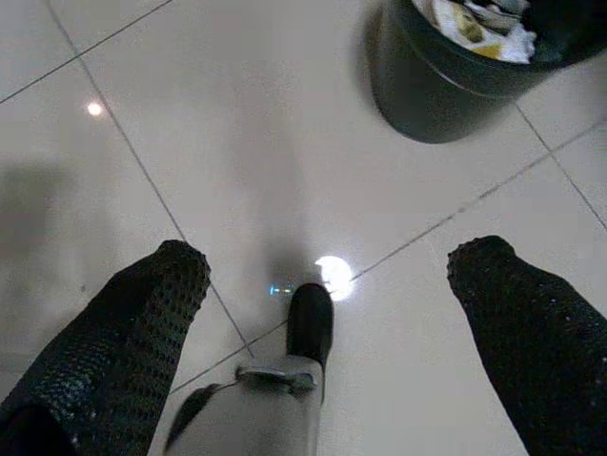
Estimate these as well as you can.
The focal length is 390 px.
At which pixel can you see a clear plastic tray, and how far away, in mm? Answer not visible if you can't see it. not visible
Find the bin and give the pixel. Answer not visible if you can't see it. (437, 85)
